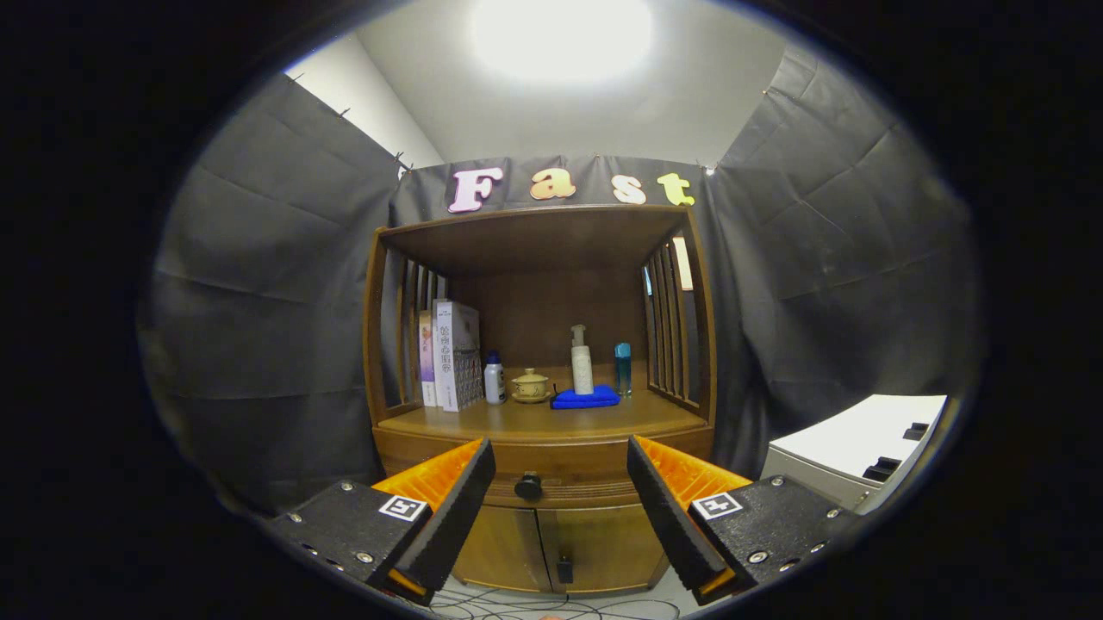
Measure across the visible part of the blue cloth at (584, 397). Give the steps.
True size ≈ 12.6 cm
Edge pixels: (553, 401), (615, 394)
Apparent size = √((615 − 553)² + (401 − 394)²) = 62 px
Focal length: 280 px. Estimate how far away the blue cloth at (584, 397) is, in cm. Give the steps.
Depth = focal length × true size ÷ apparent size = 280 × 12.6 ÷ 62 = 56.9 cm
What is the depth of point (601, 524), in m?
0.329
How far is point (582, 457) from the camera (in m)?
0.347
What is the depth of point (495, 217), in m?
0.412
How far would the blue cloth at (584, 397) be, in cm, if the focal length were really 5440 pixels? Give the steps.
Depth = focal length × true size ÷ apparent size = 5440 × 12.6 ÷ 62 = 1105.5 cm
